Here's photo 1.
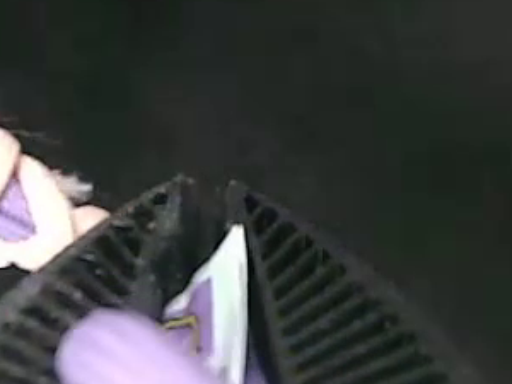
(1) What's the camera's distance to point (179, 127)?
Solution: Approximately 27.2cm.
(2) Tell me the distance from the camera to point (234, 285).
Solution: Approximately 11.4cm.
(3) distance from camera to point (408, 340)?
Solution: Approximately 10.0cm.
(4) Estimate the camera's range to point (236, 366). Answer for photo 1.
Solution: Approximately 11.2cm.
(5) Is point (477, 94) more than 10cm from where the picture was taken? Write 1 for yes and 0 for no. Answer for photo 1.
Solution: 1
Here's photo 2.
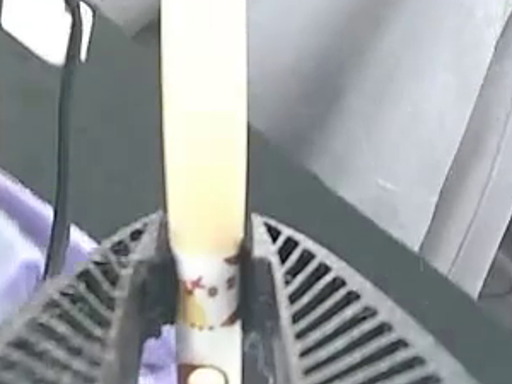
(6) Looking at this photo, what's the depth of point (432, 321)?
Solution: Approximately 45.4cm.
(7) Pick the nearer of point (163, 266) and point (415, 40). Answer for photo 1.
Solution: Point (163, 266).
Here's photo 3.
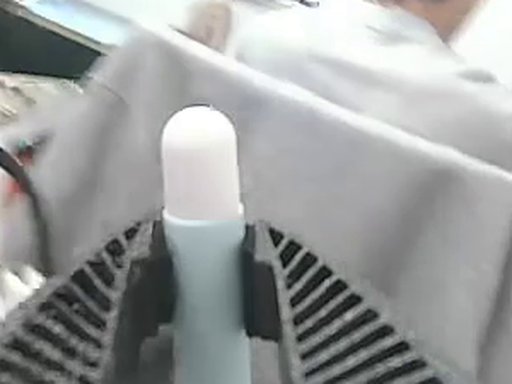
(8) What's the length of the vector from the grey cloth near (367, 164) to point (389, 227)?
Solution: Approximately 6.4cm.
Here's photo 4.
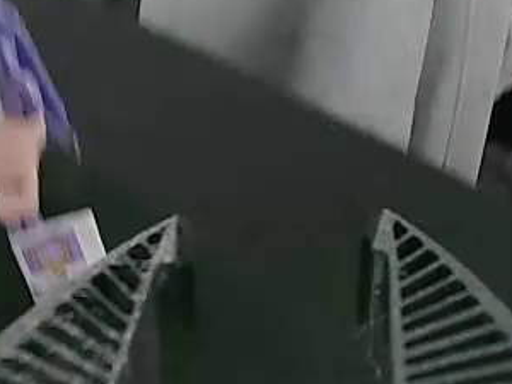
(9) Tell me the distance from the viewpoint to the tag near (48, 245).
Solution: Approximately 32.3cm.
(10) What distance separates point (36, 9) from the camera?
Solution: Approximately 51.2cm.
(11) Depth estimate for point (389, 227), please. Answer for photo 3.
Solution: Approximately 76.1cm.
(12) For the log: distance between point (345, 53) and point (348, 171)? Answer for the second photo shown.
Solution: Approximately 12.5cm.
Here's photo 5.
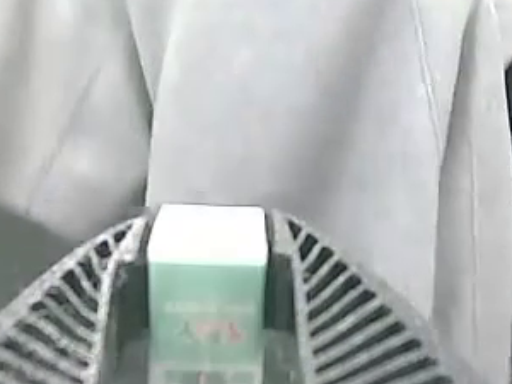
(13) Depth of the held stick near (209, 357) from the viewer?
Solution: Approximately 13.2cm.
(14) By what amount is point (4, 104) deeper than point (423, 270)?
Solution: Approximately 14.1cm.
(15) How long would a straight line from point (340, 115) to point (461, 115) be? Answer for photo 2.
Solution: Approximately 11.7cm.
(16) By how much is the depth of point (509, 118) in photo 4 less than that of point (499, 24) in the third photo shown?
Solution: 54.8cm.
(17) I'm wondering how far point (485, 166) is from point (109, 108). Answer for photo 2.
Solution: Approximately 46.3cm.
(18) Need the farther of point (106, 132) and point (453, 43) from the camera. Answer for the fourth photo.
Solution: Point (453, 43).
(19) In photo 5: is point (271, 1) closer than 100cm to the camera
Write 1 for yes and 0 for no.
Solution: 1
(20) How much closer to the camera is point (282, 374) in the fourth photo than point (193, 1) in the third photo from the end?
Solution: 279.7cm.
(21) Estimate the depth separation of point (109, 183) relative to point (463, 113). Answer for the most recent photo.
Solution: Approximately 14.5cm.
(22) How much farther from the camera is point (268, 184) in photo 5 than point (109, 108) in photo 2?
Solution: 26.7cm.
